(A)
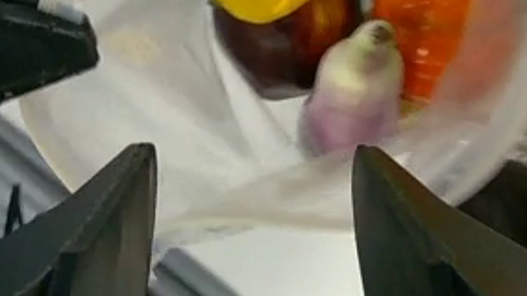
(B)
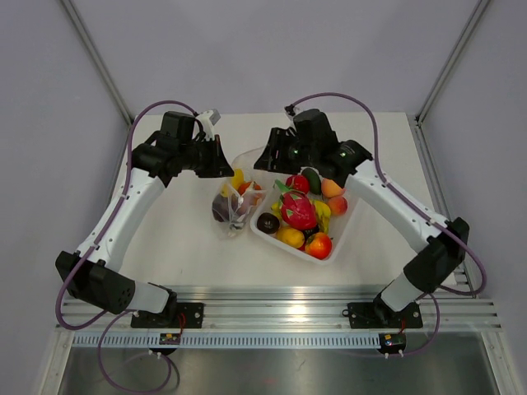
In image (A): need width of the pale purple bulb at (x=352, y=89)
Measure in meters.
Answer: Close to 0.032 metres.
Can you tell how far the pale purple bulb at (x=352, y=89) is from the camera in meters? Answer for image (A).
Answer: Around 0.254 metres.
